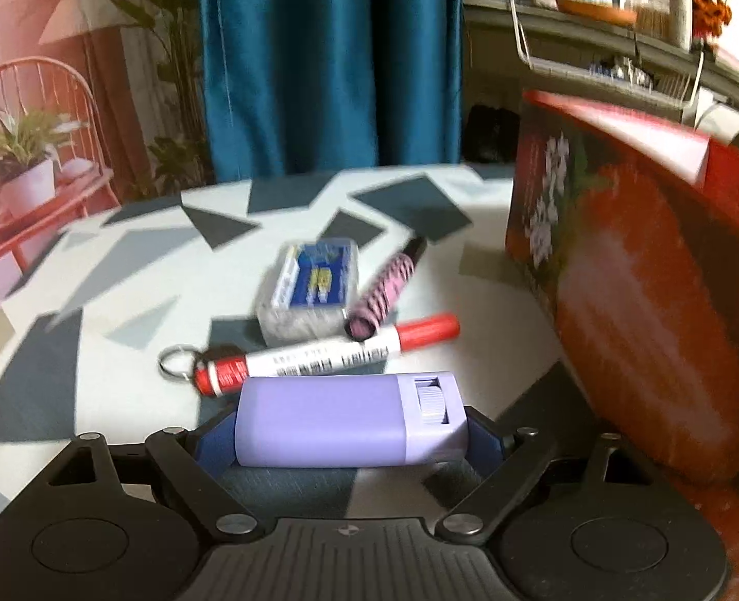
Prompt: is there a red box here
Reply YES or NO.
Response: YES

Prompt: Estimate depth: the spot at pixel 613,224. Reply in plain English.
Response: The spot at pixel 613,224 sits about 150 millimetres away.

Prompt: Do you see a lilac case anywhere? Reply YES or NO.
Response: YES

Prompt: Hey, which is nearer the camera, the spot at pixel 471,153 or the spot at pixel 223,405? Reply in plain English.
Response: The spot at pixel 223,405 sits closer.

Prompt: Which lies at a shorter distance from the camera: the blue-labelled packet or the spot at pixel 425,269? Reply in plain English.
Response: The nearer one is the blue-labelled packet.

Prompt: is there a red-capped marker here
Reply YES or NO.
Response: YES

